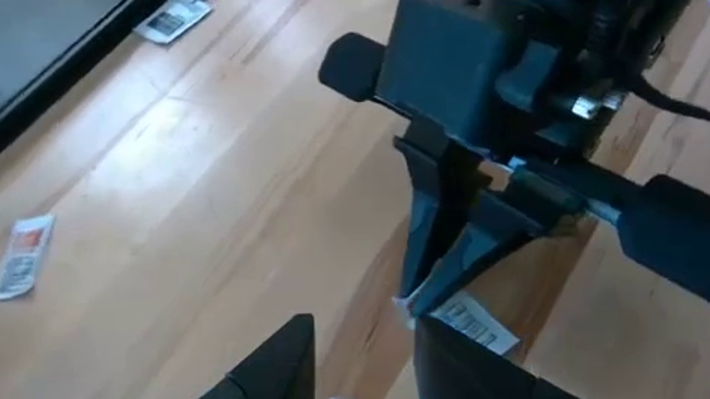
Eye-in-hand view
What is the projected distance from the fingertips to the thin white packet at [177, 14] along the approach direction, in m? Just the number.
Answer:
0.384
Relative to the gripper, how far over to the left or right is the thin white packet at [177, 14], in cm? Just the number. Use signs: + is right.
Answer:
-14.5
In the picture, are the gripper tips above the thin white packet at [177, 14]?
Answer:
no
